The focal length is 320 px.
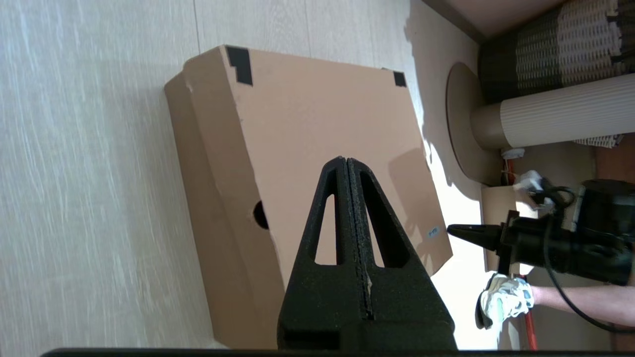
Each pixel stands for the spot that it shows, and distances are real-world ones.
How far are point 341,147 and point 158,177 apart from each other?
182 mm

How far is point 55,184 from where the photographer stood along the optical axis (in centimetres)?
24.9

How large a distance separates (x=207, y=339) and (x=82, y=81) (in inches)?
10.63

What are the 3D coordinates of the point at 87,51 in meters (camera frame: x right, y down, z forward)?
(-0.196, -0.110, 0.270)

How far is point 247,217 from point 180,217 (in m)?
0.092

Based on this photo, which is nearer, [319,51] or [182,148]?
[182,148]

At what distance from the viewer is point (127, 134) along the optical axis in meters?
0.289

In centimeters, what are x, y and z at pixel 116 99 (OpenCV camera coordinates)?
(-18.0, -7.3, 28.4)

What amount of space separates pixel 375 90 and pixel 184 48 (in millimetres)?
220

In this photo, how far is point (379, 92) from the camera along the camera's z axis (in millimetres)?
403

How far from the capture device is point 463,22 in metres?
0.899

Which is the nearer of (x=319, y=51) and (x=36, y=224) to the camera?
(x=36, y=224)

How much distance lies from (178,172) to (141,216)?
0.055 metres

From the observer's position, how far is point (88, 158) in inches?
10.48

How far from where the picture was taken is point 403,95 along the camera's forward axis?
1.476 feet

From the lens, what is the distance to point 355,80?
367mm

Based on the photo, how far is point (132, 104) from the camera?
0.964 feet

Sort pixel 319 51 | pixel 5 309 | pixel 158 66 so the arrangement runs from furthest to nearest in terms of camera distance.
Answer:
pixel 319 51, pixel 158 66, pixel 5 309

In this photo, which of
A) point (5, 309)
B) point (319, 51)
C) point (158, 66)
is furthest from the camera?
point (319, 51)

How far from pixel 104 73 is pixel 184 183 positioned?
118mm

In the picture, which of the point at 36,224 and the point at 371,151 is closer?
the point at 36,224

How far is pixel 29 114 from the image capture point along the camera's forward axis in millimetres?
240

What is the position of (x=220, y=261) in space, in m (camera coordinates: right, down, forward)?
(-0.094, 0.076, 0.308)
